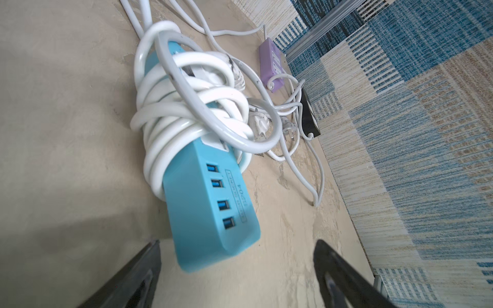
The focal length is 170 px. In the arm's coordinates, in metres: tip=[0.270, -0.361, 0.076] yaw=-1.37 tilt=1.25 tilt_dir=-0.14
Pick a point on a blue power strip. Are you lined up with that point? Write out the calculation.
Blue power strip: pixel (211, 212)
Where the gripper would land, going straight down: (238, 247)
Error right in the image ≈ -0.024 m
Error up in the image ≈ 0.010 m
Image right, in the arm's axes = (cos(yaw), sin(yaw)) = (cos(-1.37), sin(-1.37)) = (0.199, -0.980)
Image up, in the arm's axes = (-sin(yaw), cos(yaw)) = (0.980, 0.199)
Move = error right × image right + error up × image up = -0.024 × (0.199, -0.980) + 0.010 × (0.980, 0.199) = (0.005, 0.026) m
Target = tip + move = (0.270, -0.361) + (0.005, 0.026) = (0.275, -0.335) m
Length of the move = √(0.005² + 0.026²) = 0.026 m
Lined up (within 0.02 m)? 0.026 ≥ 0.02, so no
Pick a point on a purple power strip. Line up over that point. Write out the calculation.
Purple power strip: pixel (271, 67)
Where the gripper would land, going straight down: (238, 247)
Error right in the image ≈ 0.113 m
Error up in the image ≈ 0.330 m
Image right, in the arm's axes = (cos(yaw), sin(yaw)) = (cos(-1.37), sin(-1.37)) = (0.199, -0.980)
Image up, in the arm's axes = (-sin(yaw), cos(yaw)) = (0.980, 0.199)
Move = error right × image right + error up × image up = 0.113 × (0.199, -0.980) + 0.330 × (0.980, 0.199) = (0.346, -0.045) m
Target = tip + move = (0.270, -0.361) + (0.346, -0.045) = (0.616, -0.406) m
Length of the move = √(0.346² + (-0.045)²) = 0.349 m
Lined up before the move (within 0.02 m)? 0.349 ≥ 0.02, so no
